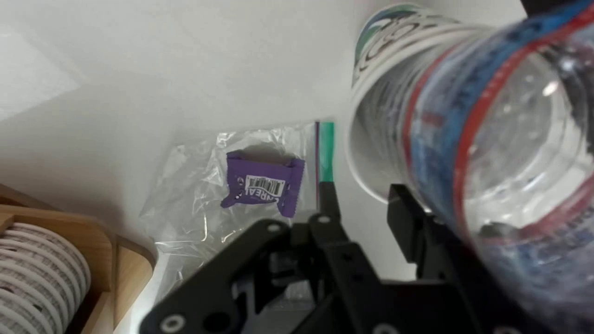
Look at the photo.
### For this image, determine the depth of the point at (25,38).
A) 48.1 cm B) 4.7 cm C) 22.1 cm D) 10.1 cm
C

### how far away is the point at (156,117) from the point at (134,81)
A) 2.9 cm B) 1.8 cm
A

### Say which is nearer to the lens: the point at (119,68) or the point at (396,195).
A) the point at (396,195) B) the point at (119,68)
A

### the camera and the point at (121,289) more than 20 cm apart?
A) No B) Yes
B

